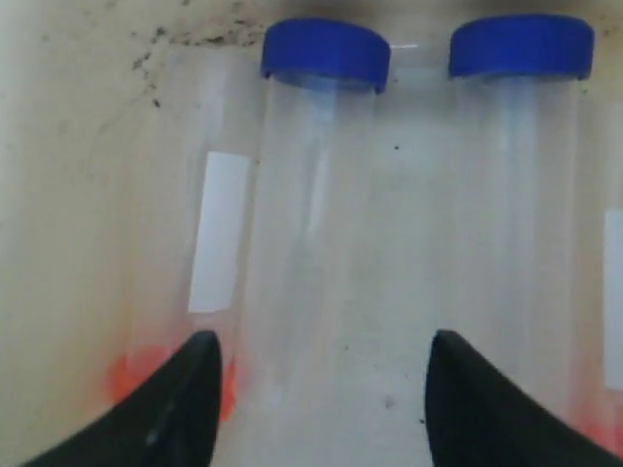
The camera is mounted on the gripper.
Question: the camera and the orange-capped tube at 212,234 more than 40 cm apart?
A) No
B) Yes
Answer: A

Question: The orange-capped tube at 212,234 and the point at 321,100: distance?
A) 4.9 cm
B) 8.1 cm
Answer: A

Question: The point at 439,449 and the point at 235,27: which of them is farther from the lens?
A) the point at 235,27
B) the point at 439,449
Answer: A

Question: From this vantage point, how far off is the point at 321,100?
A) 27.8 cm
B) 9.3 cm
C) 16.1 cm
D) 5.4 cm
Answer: C

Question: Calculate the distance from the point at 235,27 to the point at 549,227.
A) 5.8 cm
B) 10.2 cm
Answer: B

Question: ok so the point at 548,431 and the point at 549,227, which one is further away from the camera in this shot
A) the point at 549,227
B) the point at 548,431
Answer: A

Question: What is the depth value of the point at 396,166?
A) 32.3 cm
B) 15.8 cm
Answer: B

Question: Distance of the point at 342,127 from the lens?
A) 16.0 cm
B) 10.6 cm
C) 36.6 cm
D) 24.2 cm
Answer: A

